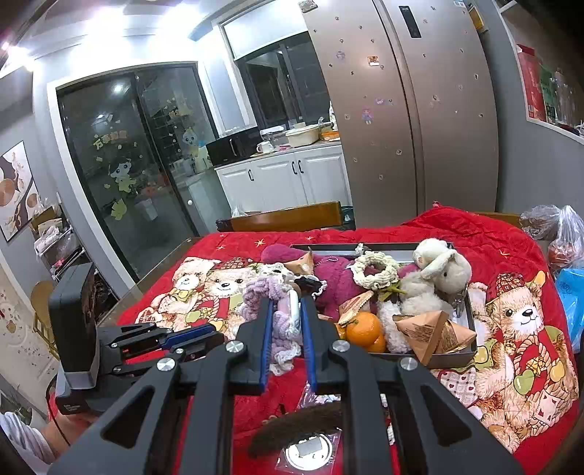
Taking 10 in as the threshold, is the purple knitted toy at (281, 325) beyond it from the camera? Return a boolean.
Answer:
false
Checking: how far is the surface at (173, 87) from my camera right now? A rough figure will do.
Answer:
It's about 65 in away.
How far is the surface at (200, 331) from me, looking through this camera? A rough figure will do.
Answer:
8 in.
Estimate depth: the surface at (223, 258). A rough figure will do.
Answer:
About 22 in.
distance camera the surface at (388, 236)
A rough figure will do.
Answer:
It's roughly 17 in from the lens.
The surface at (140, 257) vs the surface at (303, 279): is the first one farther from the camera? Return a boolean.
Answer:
true
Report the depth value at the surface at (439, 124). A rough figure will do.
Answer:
I'd estimate 31 in.
